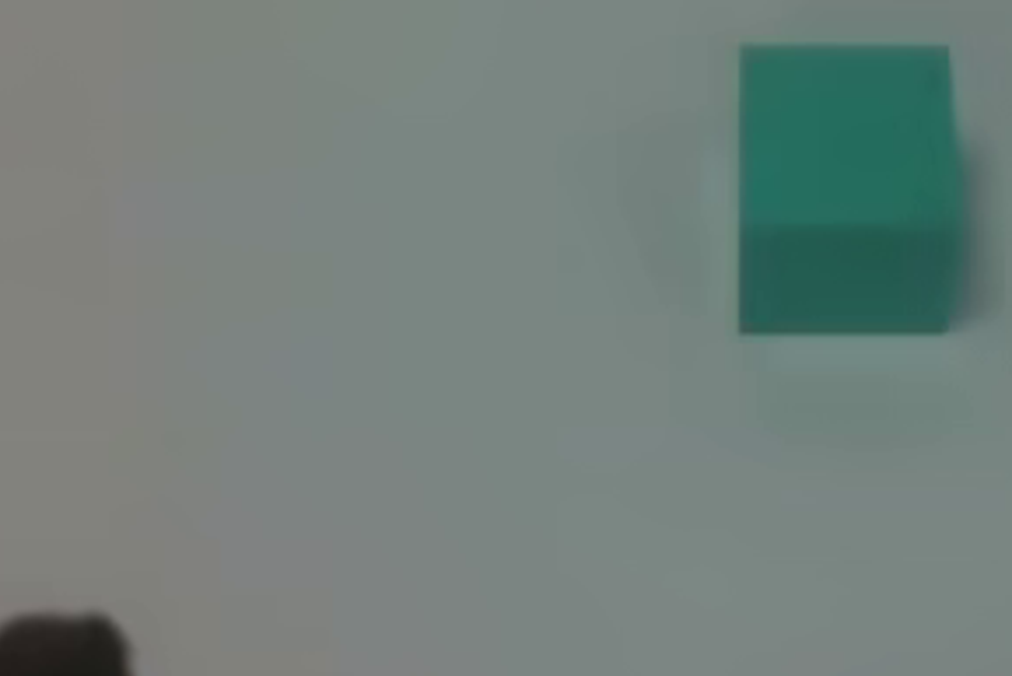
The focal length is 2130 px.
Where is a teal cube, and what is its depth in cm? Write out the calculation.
Location: (856, 166)
Edges: (852, 47), (852, 330)
Apparent span = 330 - 47 = 283 px
Real span: about 5.4 cm
Depth = focal length * real span / apparent span = 2130 * 5.4 / 283 = 40.6 cm
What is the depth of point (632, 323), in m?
0.407
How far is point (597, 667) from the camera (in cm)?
36.5
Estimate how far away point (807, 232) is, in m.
0.383
